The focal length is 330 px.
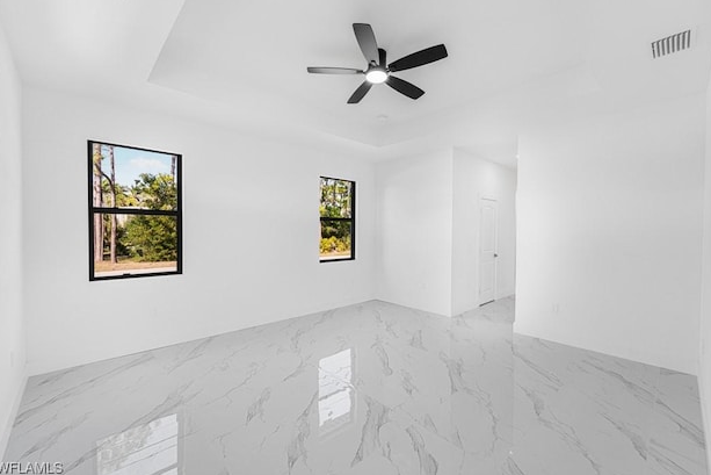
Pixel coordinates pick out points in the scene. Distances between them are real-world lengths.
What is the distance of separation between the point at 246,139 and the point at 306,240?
1.70m

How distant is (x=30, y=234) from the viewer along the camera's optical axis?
9.94ft

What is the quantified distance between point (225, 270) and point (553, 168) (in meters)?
4.29

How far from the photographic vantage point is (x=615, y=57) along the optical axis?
252 centimetres

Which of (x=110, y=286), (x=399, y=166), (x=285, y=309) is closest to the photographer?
(x=110, y=286)

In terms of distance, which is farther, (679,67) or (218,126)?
(218,126)

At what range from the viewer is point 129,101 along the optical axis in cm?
337

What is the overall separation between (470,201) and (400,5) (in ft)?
11.9

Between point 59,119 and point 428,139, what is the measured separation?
4188 mm

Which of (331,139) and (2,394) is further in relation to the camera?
(331,139)

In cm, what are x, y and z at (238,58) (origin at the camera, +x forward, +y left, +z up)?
(313, 111, 169)

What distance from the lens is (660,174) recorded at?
336cm

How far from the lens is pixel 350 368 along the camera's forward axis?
323 cm

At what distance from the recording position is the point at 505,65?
324cm

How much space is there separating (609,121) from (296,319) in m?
4.59

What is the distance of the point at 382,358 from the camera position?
138 inches

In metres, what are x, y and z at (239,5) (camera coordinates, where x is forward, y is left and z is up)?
(2.41, 0.85, 1.70)

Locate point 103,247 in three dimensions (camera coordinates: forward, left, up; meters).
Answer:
(3.47, 2.63, -0.11)

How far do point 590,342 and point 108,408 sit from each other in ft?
15.3

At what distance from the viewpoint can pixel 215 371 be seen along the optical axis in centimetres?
316

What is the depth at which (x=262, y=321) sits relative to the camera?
4678 mm

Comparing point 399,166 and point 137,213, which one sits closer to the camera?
point 137,213

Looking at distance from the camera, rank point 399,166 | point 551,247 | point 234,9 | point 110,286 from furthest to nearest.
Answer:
point 399,166 > point 551,247 > point 110,286 > point 234,9
